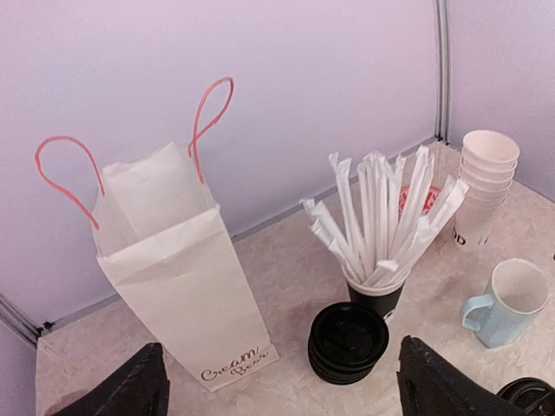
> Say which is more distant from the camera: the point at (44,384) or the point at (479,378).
the point at (44,384)
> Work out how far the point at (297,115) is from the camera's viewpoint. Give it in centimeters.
58.3 centimeters
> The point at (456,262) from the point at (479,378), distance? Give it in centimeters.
20.7 centimeters
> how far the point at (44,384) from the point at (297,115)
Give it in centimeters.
72.9 centimeters
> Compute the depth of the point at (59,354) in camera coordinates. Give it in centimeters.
44.6 centimeters
